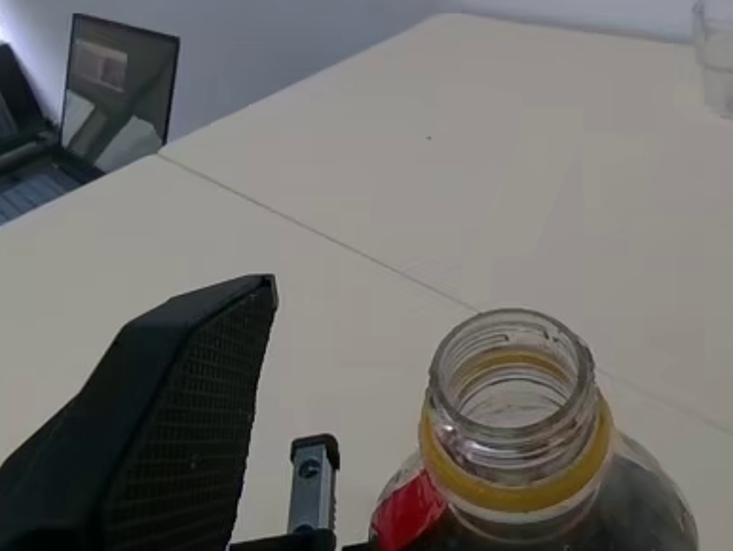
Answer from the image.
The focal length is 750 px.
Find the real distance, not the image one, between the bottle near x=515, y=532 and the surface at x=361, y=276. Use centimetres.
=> Approximately 36 centimetres.
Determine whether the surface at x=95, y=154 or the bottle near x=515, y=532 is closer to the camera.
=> The bottle near x=515, y=532.
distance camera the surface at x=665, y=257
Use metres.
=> Approximately 0.41 metres.
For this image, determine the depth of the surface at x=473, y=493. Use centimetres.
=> Approximately 12 centimetres.
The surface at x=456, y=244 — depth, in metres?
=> Approximately 0.48 metres.
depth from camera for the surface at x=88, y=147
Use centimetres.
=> Approximately 105 centimetres.
